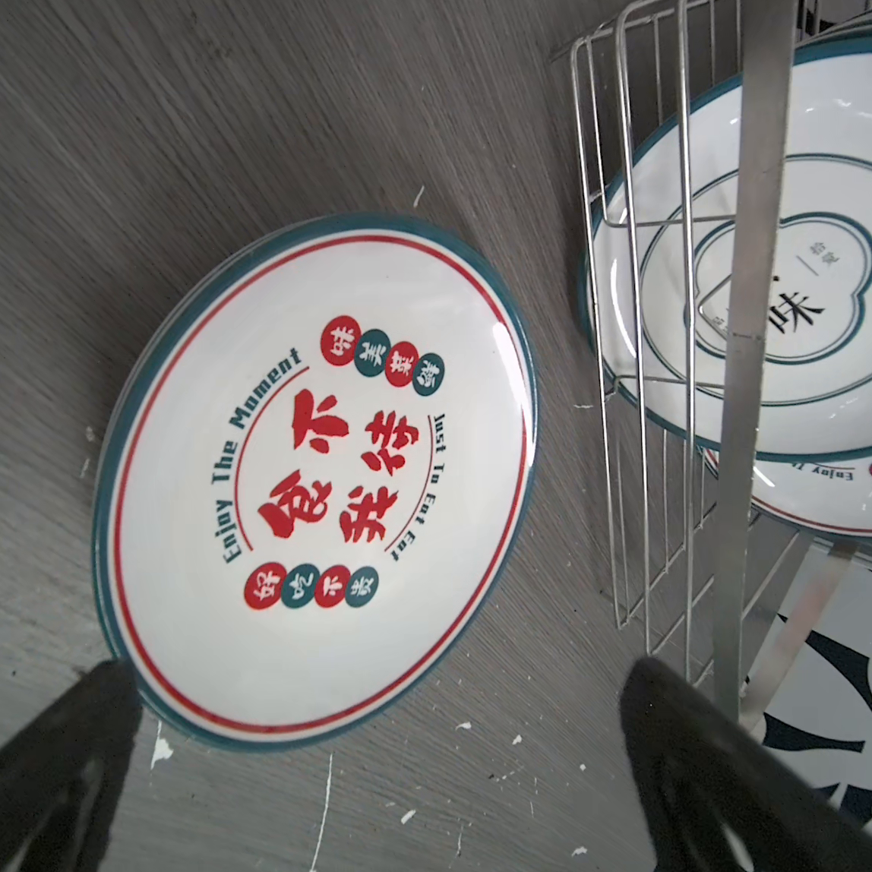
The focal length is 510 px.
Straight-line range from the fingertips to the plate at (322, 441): 0.110 meters.
